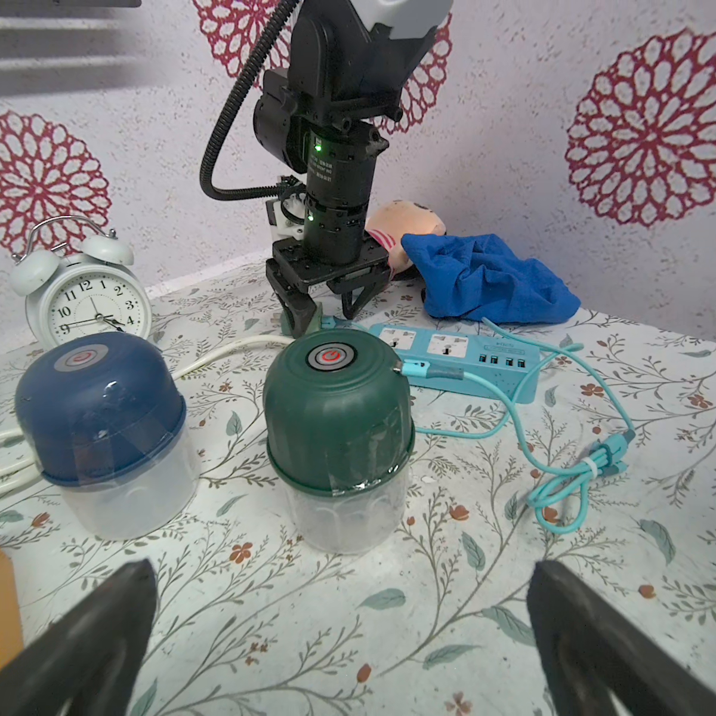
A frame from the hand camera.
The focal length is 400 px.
To close up the packing gap between the gripper and the blue power strip, which direction should the blue power strip be pushed, as seen from the camera, right or left?
=> left
To protect a centred gripper from the blue power strip, on which side should a bumper pad go, left or right?
=> right
